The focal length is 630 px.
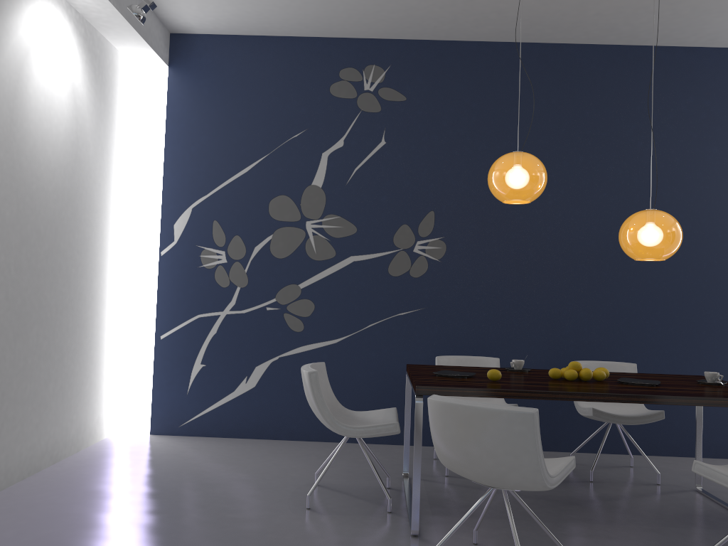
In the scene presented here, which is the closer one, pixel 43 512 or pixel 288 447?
pixel 43 512

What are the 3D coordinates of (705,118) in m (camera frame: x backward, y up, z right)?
(-5.40, 1.32, 2.93)

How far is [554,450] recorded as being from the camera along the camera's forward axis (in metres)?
5.31

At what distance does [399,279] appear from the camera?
5.41 metres

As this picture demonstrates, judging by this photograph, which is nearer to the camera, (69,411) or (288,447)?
(69,411)

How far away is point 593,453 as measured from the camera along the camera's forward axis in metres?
5.30

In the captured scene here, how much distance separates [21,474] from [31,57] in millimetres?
2618

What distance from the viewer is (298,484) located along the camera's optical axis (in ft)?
13.5

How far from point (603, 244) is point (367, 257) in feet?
6.61

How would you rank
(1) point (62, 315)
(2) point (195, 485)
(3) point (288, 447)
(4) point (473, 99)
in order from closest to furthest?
(2) point (195, 485)
(1) point (62, 315)
(3) point (288, 447)
(4) point (473, 99)

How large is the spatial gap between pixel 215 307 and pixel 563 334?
2.98 metres

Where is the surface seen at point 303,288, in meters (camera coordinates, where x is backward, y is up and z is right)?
(-5.42, -0.13, -0.52)

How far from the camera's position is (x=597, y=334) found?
534 cm

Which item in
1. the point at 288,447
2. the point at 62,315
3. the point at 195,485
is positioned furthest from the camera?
the point at 288,447

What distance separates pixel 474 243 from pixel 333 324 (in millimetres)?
1391

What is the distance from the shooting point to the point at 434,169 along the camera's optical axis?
5437mm

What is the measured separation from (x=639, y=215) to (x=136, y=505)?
3405mm

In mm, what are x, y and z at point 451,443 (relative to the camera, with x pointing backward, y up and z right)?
(-2747, -742, 383)

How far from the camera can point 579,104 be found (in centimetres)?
543

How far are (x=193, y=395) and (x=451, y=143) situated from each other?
310 cm

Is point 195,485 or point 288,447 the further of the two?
point 288,447

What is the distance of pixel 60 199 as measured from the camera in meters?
4.35

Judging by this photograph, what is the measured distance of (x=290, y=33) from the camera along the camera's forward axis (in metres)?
5.45
